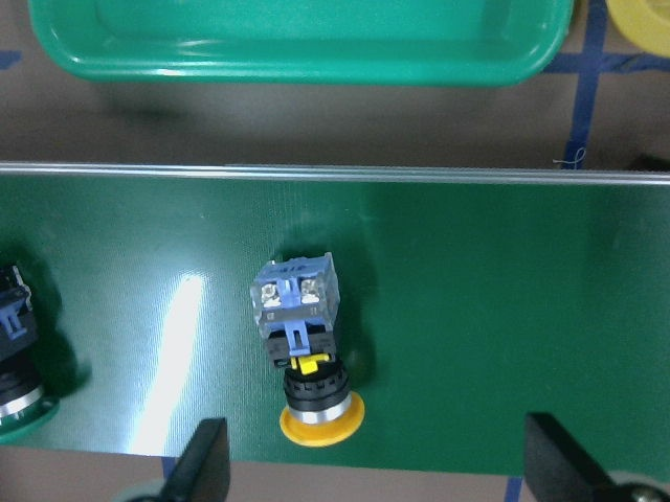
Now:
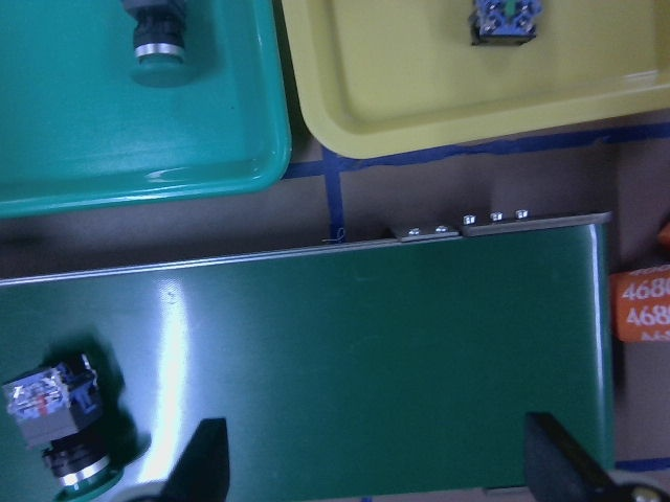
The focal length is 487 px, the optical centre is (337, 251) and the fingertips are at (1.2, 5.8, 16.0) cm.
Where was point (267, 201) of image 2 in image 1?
[492, 100]
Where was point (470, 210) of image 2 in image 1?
out of view
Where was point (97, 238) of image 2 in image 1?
[266, 124]
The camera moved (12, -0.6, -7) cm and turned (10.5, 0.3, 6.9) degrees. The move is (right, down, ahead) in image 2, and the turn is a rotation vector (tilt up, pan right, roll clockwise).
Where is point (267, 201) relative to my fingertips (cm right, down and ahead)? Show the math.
Match in image 1: (492, 100)
Lens distortion: small
Without the rotation = (492, 100) rotated by (-10.5, -0.3, -6.9) degrees = (470, 177)
Parallax in x = 470 - 267 = 203 px
Pixels from centre = 470 - 337 = 133 px
Depth = (focal length * move right - pixels from centre * move ahead) / parallax = (487 * 12 - 133 * (-7)) / 203 = (5844 - (-931)) / 203 = 6775 / 203 = 33.4 cm
Right of the camera = (x - centre x) * depth / focal length = (267 - 337) * 33.4 / 487 = -4.8 cm
Down from the camera = (y - centre y) * depth / focal length = (201 - 251) * 33.4 / 487 = -3.4 cm
Offset = (right, down, depth) - fingertips = (-4.8, -3.4, 33.4) - (1.2, 5.8, 16.0) = (-6.0, -9.2, 17.4) cm
Between the fingers? no
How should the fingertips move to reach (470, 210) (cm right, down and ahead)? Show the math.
Match in image 1: out of view, so can't triangulate
Depth by eye ≈ 32.8 cm
Right of the camera = (x - centre x) * depth / focal length = (470 - 337) * 32.8 / 487 = 9.0 cm
Down from the camera = (y - centre y) * depth / focal length = (210 - 251) * 32.8 / 487 = -2.8 cm
Offset = (right, down, depth) - fingertips = (9.0, -2.8, 32.8) - (1.2, 5.8, 16.0) = (7.8, -8.6, 16.8) cm
Between the fingers? no
